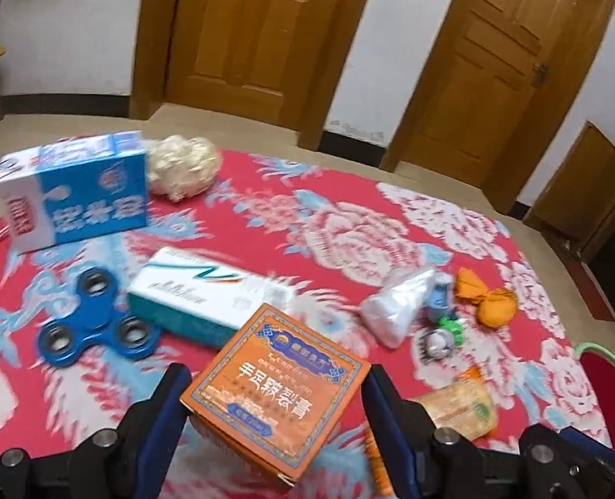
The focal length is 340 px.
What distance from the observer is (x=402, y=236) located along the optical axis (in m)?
0.328

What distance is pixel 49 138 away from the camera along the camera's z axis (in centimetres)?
123.4

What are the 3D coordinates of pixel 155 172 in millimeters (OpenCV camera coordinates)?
(-115, -61, 240)

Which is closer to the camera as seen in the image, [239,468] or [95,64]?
[239,468]

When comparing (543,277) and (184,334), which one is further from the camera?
(543,277)

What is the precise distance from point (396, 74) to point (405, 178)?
586 mm

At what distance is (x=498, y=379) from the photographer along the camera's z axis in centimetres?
22.8

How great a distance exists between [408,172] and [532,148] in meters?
0.852

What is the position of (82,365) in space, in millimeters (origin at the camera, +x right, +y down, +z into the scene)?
(-120, 60, 148)

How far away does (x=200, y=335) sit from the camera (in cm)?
17.2

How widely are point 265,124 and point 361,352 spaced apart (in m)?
1.775

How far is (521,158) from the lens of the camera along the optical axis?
1.818m

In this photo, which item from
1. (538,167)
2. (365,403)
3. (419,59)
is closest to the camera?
(365,403)

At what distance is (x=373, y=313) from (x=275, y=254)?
0.284ft

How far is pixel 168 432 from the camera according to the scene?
81 millimetres

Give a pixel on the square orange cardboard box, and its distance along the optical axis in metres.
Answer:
(276, 396), 0.097 metres

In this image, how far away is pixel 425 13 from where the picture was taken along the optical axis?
1237 mm

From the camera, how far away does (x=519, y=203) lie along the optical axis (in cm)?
197.9
